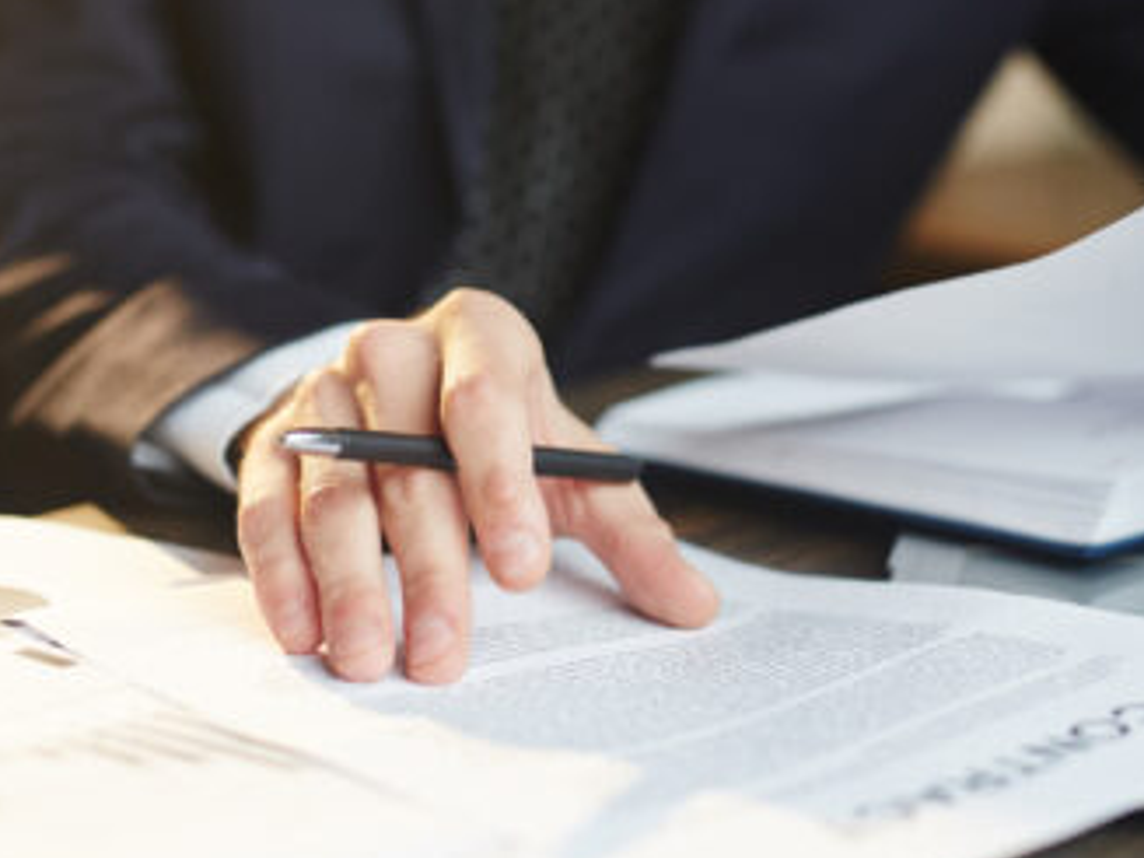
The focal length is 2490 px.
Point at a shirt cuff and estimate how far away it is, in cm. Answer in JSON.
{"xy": [239, 404], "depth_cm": 97.5}
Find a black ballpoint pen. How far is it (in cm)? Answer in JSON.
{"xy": [446, 460], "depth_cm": 84.4}
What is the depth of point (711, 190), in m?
1.486
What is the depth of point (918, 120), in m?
1.634
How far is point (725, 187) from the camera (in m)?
1.495
